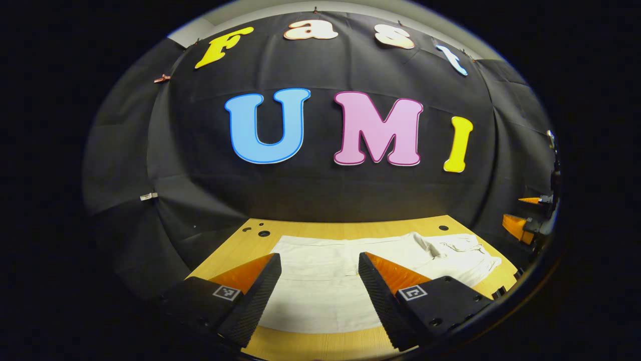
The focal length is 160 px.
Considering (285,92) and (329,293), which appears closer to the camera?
(329,293)

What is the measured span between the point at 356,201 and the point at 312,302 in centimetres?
47.4

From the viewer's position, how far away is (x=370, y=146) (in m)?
0.550

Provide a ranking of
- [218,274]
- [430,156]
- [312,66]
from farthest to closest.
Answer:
[430,156]
[312,66]
[218,274]

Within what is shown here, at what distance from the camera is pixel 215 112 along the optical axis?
0.504m

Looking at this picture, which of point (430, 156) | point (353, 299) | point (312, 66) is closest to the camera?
point (353, 299)

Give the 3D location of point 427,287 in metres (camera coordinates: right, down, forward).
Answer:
(0.068, 0.073, 0.063)

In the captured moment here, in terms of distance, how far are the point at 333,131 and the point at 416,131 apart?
13.07 inches

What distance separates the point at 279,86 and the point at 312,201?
21.60 inches

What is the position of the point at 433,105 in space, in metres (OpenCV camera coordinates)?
(0.482, -0.383, 0.470)

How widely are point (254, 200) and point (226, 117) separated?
1.432 feet

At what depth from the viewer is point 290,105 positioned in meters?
0.503

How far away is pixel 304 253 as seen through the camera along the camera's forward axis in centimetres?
51.1

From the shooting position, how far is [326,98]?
0.498 m

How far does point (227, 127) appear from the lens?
0.531 meters

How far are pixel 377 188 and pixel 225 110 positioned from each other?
730 millimetres

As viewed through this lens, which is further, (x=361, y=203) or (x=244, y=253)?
(x=361, y=203)

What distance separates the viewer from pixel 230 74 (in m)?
0.449

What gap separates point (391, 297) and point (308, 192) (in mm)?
591

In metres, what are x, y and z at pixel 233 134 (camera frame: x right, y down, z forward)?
(-0.344, -0.226, 0.538)

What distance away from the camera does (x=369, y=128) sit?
522 mm

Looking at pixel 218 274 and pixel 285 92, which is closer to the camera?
pixel 218 274

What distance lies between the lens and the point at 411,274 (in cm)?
9.5
